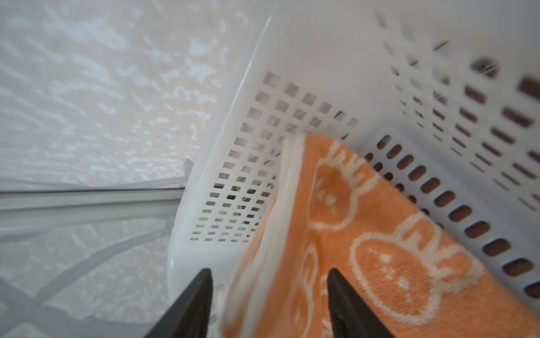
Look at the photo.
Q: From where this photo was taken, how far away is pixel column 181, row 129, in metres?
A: Somewhere near 0.168 metres.
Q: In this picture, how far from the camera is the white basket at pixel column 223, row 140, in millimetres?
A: That's 122 millimetres.
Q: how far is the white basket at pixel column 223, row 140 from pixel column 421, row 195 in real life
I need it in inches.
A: My estimate is 5.0 inches.
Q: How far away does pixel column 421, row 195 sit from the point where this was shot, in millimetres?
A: 119 millimetres or so.
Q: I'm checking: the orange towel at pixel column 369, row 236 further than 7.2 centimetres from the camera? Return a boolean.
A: True
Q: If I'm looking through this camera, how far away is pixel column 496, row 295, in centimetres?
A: About 8.5 centimetres from the camera.
